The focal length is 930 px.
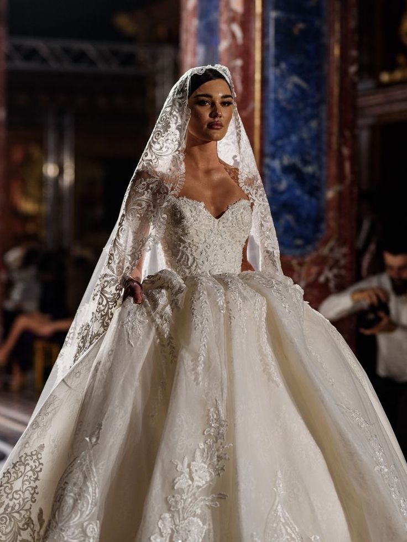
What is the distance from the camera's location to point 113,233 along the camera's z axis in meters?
3.66

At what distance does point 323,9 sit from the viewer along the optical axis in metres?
5.67

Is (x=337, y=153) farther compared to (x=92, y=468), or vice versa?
(x=337, y=153)

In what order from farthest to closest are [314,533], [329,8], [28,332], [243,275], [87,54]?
[87,54] > [28,332] > [329,8] > [243,275] > [314,533]

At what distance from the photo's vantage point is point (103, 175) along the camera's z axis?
15.8m

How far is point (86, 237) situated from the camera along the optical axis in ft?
51.4

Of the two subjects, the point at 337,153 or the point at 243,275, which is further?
the point at 337,153

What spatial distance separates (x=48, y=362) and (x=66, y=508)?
18.8 feet

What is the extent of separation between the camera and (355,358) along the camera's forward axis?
3633mm

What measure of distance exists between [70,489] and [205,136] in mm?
1458

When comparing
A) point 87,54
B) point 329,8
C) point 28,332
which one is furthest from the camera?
point 87,54

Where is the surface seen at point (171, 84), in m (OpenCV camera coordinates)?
(-0.44, -2.59, 12.98)

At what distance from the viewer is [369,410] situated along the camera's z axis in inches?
134

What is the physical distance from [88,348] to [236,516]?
2.99ft

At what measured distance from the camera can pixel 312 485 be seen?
10.1ft

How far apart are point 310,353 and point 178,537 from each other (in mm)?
875

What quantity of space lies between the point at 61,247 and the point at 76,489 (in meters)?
7.81

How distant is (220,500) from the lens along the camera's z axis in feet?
9.90

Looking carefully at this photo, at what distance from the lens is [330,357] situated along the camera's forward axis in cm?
352

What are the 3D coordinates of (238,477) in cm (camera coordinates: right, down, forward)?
(11, 67, 302)

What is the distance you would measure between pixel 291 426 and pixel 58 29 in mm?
12168

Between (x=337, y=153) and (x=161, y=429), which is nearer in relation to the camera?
(x=161, y=429)

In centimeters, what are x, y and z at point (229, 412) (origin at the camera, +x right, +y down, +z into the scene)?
(9, 48, 316)
